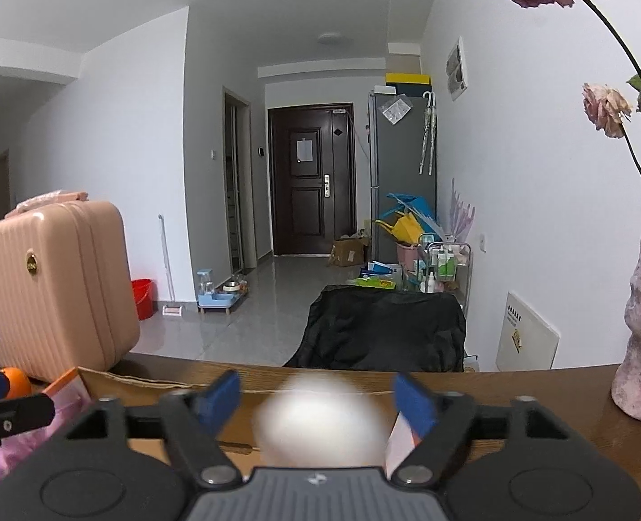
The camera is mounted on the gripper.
**Tell me the distance between the surface at (504,377) and the surface at (394,422). I need it in cm. Number only.**
21.1

**Tell me the distance from the viewpoint to the surface at (399,316). I need it in cm. Number only.**
101.3

**how about the surface at (519,189), is it farther than 200 centimetres from the camera
Reply YES or NO.**
NO.

**distance the surface at (70,133) and the surface at (389,229)
I need it in cm. Number only.**
318.6

**For this image, determine the depth of the surface at (389,229). I need it in cm. Number only.**
262.5

**Estimate how far the surface at (399,316) lies from the surface at (519,189) in the physical scene. I need it in cm. Number only.**
68.6

**hey which is further back, the surface at (308,201) or the surface at (394,422)**
surface at (308,201)

**please estimate depth for the surface at (70,133)
I need it in cm. Number only.**
243.8

